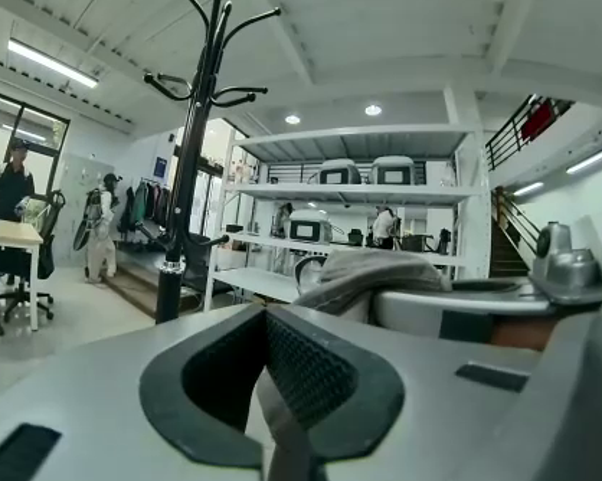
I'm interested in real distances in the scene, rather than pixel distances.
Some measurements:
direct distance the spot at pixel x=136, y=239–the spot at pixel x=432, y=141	465.2cm
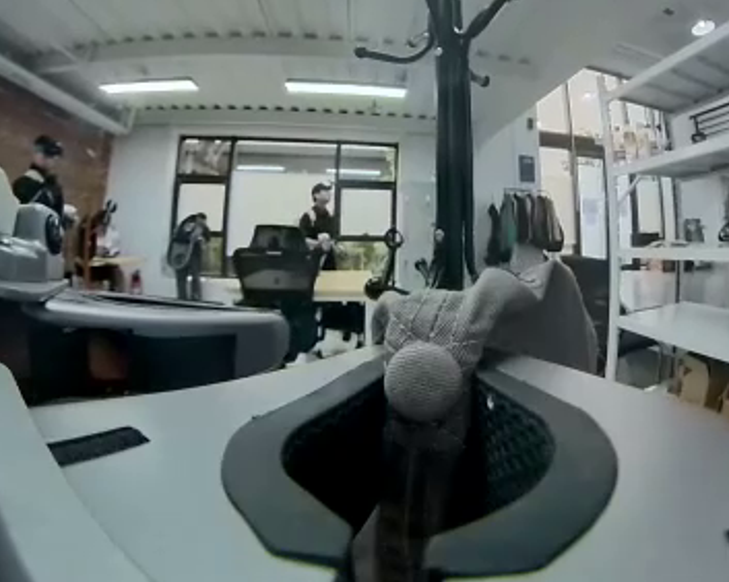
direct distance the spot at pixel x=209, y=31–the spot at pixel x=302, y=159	213.4cm
